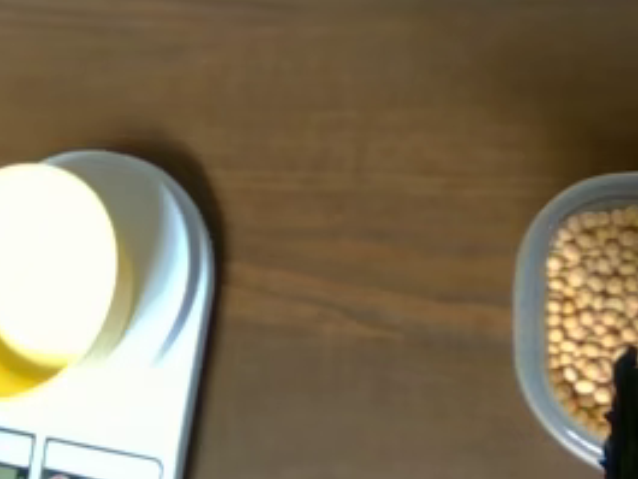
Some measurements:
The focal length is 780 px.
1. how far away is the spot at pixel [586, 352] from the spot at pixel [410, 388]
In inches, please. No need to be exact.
4
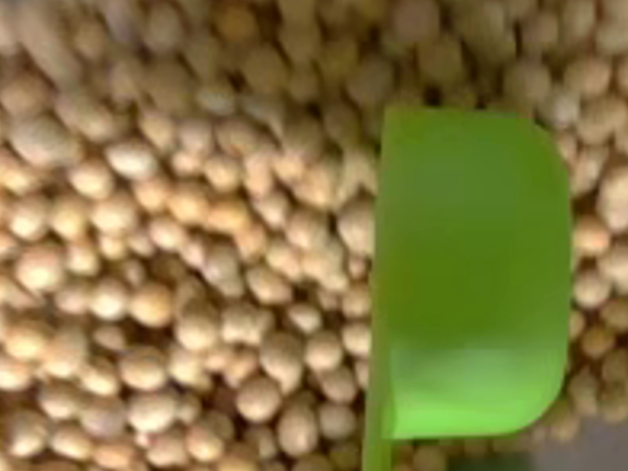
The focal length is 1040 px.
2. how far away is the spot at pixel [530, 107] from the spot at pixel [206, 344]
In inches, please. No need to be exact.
2
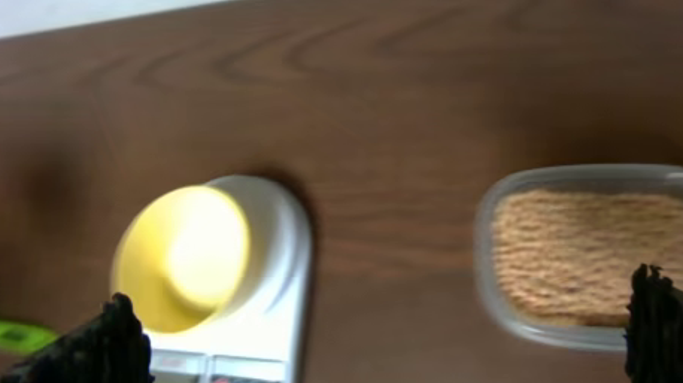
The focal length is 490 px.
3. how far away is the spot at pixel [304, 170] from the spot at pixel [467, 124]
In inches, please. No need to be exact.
7
